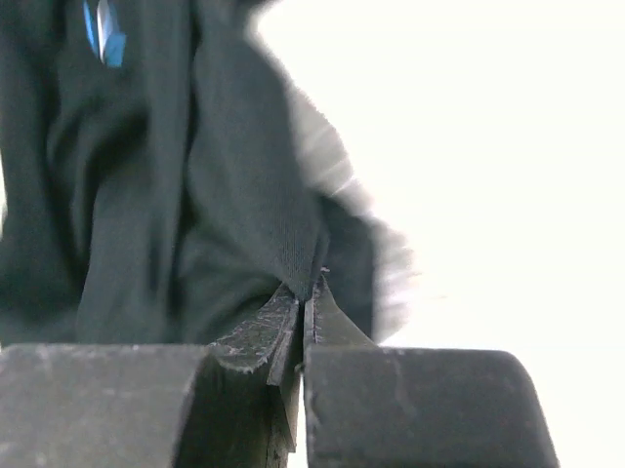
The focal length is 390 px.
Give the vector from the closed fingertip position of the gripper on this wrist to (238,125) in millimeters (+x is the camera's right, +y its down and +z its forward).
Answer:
(-40, -78, 64)

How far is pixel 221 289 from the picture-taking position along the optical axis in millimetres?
248

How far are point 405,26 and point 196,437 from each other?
0.264 meters

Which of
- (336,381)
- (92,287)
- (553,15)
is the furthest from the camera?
(92,287)

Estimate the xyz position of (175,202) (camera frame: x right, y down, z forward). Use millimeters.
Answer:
(-95, -20, 253)

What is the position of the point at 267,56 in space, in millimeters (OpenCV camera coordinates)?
(-34, -113, 245)

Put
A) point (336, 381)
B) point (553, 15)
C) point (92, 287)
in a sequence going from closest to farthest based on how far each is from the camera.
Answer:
point (336, 381) → point (553, 15) → point (92, 287)

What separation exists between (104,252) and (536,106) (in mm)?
304

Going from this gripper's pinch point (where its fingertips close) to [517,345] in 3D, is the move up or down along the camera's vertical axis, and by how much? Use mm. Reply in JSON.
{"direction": "down", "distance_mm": 54}

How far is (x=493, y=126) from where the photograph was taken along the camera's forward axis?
234 mm

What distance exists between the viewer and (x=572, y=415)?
23.7cm

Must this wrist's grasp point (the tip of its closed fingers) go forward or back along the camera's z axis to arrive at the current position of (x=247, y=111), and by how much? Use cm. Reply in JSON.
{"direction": "forward", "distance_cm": 6.7}

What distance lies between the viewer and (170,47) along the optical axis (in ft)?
0.827

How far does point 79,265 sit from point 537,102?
333mm

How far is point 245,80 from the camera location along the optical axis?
226 millimetres

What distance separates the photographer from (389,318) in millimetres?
261

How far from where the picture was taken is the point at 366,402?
0.031 m

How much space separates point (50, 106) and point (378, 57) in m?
0.242

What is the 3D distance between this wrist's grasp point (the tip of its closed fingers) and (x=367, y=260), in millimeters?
113

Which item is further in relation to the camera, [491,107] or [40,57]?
[40,57]

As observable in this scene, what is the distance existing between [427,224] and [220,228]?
13.2cm

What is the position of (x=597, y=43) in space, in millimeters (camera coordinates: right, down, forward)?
(158, -108, 217)

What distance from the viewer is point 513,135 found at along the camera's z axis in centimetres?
23.2

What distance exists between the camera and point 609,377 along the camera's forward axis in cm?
23.0

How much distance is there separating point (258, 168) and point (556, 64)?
0.184 meters

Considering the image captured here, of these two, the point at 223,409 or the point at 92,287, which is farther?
the point at 92,287
